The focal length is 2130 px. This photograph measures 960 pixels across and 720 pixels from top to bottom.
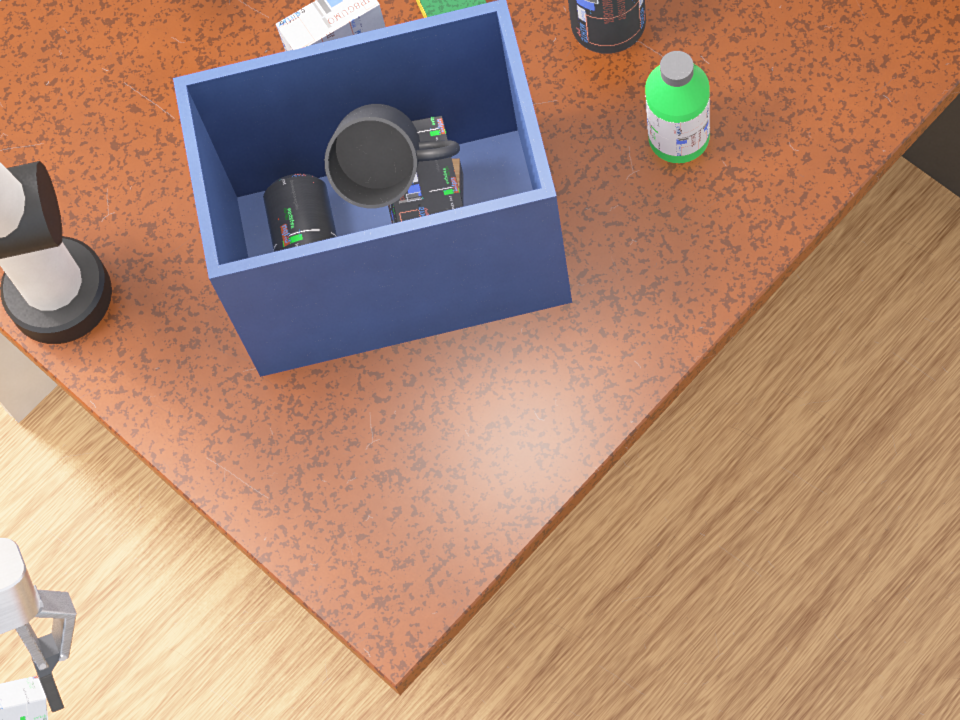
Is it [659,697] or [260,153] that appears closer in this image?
[260,153]

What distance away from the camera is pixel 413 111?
1983 millimetres

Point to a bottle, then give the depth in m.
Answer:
[678, 109], 1.940 m

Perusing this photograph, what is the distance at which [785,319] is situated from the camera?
2803 mm

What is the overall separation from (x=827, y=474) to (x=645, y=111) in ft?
2.678

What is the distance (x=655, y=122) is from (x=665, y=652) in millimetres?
894

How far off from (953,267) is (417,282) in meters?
1.154

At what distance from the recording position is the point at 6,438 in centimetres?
285.1

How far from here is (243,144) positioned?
1973mm

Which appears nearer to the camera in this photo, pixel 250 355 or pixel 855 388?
pixel 250 355

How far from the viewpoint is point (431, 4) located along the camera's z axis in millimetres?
2088

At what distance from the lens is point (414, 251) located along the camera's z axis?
71.68 inches

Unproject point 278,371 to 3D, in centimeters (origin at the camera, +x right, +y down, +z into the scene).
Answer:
(-18.8, 1.1, 198.6)

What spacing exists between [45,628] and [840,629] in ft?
3.325

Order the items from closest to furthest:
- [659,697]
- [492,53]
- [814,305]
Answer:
[492,53] < [659,697] < [814,305]

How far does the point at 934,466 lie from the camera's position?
8.874 ft

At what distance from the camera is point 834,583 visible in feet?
8.726

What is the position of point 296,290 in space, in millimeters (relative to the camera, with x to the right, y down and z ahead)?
(-159, -60, 1841)
